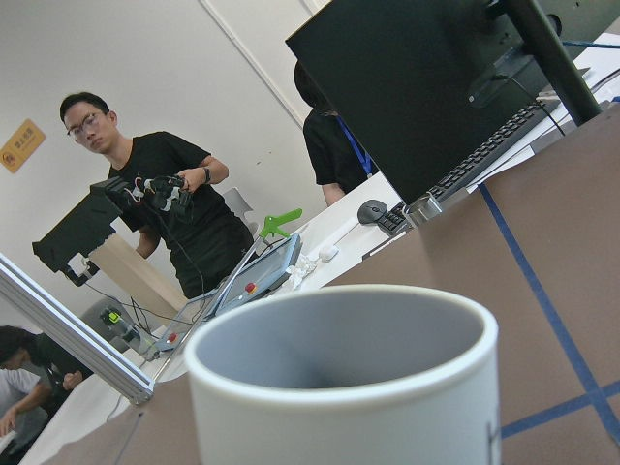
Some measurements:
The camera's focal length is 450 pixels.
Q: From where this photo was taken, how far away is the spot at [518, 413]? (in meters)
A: 0.363 meters
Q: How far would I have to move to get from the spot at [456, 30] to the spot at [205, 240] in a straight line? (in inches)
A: 58.3 inches
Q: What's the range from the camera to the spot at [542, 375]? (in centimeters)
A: 37.5 centimeters
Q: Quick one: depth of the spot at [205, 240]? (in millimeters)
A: 1936 millimeters
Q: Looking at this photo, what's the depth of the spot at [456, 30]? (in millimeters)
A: 659 millimeters
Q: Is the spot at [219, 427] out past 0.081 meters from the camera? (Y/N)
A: Y
